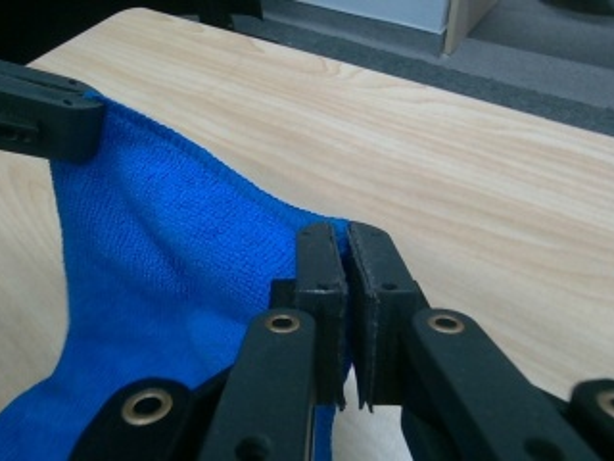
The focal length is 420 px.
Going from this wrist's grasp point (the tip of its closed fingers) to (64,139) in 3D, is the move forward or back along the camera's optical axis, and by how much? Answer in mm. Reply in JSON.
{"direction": "forward", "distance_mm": 25}

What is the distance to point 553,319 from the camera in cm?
20.4

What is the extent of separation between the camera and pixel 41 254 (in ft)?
0.861

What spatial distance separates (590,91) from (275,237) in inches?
55.43

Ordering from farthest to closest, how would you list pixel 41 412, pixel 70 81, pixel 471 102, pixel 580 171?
pixel 471 102
pixel 580 171
pixel 41 412
pixel 70 81

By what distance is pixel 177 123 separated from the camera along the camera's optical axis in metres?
0.331

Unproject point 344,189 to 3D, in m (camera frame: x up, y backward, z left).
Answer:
(0.027, -0.270, -0.024)

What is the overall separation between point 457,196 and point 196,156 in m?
0.173

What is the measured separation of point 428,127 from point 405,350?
0.256m

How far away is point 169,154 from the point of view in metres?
0.145

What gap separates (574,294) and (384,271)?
0.584ft

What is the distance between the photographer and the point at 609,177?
254 millimetres

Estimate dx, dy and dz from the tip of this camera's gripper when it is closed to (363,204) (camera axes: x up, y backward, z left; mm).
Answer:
(23, -148, -28)

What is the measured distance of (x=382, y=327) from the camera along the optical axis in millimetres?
74

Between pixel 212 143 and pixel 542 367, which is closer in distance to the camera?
pixel 542 367

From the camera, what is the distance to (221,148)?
1.008ft

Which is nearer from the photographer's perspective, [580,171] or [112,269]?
[112,269]

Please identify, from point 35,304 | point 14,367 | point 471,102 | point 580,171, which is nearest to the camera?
point 14,367

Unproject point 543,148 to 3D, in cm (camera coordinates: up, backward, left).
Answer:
(5.4, -27.4, -15.5)

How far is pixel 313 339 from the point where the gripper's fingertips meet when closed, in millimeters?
48

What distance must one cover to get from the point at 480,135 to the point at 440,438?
26.6 cm

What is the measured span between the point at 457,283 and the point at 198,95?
260mm

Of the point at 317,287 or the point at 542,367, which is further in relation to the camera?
the point at 542,367

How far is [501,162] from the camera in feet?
0.887

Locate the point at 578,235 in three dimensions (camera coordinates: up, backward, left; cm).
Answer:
(-0.3, -23.1, -15.0)

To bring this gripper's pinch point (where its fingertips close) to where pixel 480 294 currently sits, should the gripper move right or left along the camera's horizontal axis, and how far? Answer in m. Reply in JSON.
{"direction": "right", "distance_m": 0.082}

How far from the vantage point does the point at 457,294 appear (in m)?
0.217
